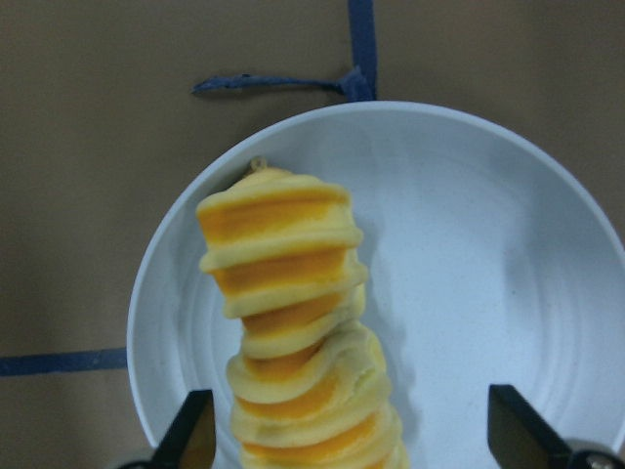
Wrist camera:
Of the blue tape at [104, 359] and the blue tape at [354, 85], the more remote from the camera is the blue tape at [104, 359].
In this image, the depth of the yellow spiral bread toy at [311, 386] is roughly 159 millimetres.
